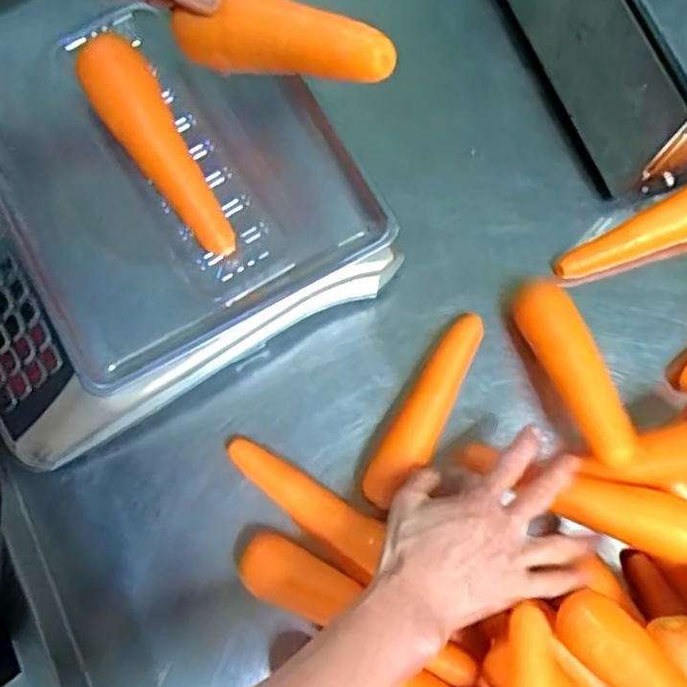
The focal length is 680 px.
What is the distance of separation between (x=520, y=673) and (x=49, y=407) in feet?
1.224

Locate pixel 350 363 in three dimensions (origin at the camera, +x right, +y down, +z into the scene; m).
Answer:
(0.006, 0.017, 0.582)

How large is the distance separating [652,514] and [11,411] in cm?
48.0

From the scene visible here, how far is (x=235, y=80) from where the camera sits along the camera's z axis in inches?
19.78

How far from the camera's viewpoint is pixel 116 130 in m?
0.476

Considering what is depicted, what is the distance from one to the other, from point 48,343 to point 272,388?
0.593ft

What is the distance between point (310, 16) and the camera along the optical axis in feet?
1.132

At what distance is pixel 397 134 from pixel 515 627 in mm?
432

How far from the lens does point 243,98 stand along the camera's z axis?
503 mm

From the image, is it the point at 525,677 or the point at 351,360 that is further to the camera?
the point at 351,360

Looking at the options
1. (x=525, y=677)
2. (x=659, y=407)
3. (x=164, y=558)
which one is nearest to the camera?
(x=525, y=677)

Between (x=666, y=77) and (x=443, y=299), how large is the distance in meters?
0.231

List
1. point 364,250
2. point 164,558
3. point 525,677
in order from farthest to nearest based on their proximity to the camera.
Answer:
point 164,558
point 364,250
point 525,677

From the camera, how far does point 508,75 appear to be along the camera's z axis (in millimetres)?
636

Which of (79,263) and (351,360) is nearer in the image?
(79,263)

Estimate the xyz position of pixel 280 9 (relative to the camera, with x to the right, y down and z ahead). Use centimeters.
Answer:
(-3.3, -17.4, 35.4)

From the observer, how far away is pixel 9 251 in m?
0.515

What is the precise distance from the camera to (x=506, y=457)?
1.571 ft

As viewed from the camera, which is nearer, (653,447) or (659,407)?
(653,447)

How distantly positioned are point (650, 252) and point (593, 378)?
0.150 metres

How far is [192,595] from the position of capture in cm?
53.8

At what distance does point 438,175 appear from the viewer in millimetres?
624

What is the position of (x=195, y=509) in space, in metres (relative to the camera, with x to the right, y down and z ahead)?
(-0.120, 0.135, 0.550)
